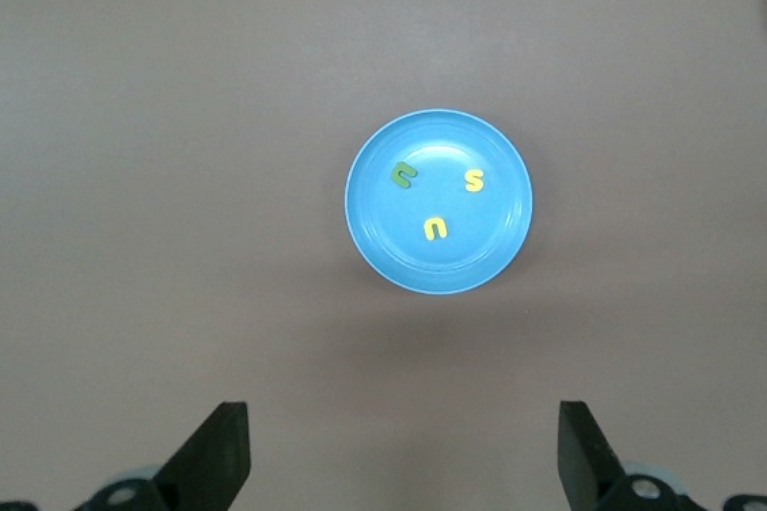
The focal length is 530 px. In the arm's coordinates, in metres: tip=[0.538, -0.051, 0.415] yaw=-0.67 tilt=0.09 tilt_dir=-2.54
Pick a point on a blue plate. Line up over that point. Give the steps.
Blue plate: at (439, 195)
Where the gripper would land: (439, 205)
Offset right in the image ≈ -0.001 m
Offset up in the image ≈ 0.011 m
Image right, in the arm's axes = (cos(yaw), sin(yaw)) = (cos(-0.67), sin(-0.67)) = (0.784, -0.621)
Image up, in the arm's axes = (-sin(yaw), cos(yaw)) = (0.621, 0.784)
Move = offset right × image right + offset up × image up = -0.001 × (0.784, -0.621) + 0.011 × (0.621, 0.784) = (0.006, 0.009) m
Goal = tip + move = (0.538, -0.051) + (0.006, 0.009) = (0.544, -0.042) m
Length of the move = √(0.006² + 0.009²) = 0.011 m
Lined up to begin with (within 0.02 m)? 0.011 < 0.02, so yes
